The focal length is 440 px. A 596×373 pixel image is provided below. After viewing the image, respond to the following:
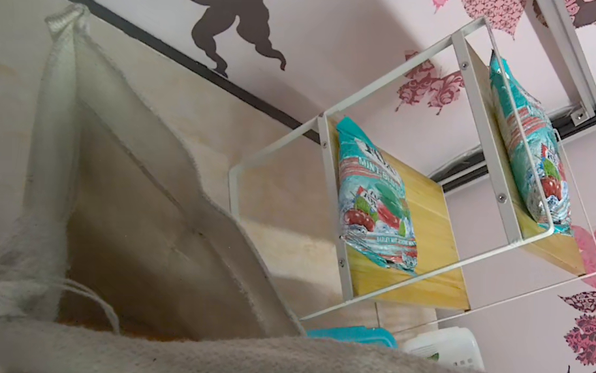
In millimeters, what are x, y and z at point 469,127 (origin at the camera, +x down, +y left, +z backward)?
(-117, -367, -886)

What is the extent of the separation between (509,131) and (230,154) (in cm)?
37.2

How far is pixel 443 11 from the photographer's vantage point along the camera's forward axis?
2.069 feet

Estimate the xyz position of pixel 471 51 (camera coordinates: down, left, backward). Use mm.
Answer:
(-121, -168, -405)

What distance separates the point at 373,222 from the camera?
1.426 feet

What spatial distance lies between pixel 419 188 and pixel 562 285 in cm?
39.8

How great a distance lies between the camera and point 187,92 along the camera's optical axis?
60.6 cm

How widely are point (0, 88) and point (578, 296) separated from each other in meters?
0.871

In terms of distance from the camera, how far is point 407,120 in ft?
2.798

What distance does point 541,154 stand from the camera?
13.53 inches

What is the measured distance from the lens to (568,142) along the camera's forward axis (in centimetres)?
82.2

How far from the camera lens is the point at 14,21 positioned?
48.8 centimetres

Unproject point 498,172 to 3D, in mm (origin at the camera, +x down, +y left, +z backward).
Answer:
(-11, -168, -341)

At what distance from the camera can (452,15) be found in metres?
0.637

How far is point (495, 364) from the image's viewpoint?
80.6 cm
